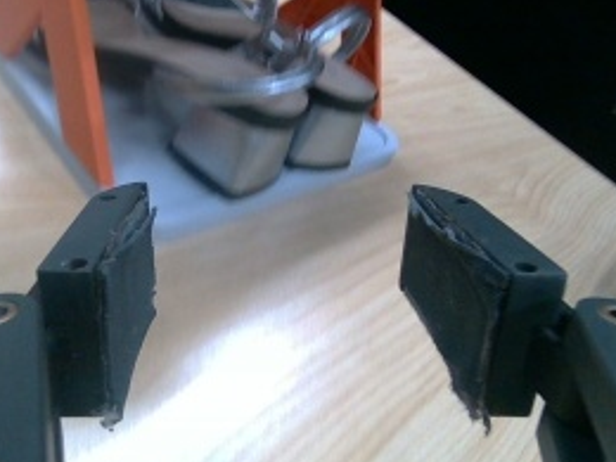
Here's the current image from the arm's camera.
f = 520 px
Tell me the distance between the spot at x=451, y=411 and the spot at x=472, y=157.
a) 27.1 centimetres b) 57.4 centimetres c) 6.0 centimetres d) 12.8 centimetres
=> a
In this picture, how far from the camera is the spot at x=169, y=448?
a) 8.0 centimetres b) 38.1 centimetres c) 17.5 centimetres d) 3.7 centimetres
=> c
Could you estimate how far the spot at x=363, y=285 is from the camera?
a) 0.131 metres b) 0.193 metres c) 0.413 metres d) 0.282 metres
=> d
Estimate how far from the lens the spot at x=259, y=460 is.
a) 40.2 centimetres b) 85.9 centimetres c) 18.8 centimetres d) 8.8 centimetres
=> c
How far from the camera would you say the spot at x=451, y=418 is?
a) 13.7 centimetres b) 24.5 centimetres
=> b
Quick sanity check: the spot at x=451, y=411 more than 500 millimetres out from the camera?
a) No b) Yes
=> a
